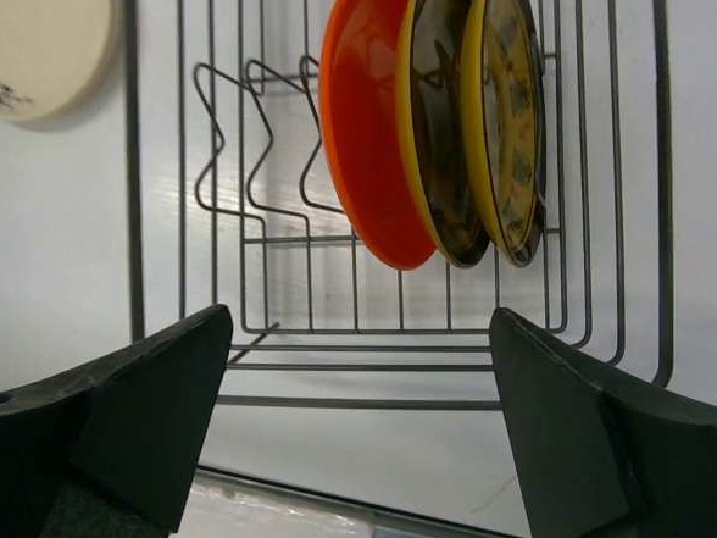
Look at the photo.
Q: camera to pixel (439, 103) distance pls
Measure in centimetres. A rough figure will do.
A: 20 centimeters.
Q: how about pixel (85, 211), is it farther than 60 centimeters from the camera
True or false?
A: False.
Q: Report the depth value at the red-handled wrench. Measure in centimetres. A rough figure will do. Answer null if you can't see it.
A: null
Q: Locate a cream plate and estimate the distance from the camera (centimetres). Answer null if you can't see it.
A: (32, 42), 36 centimeters
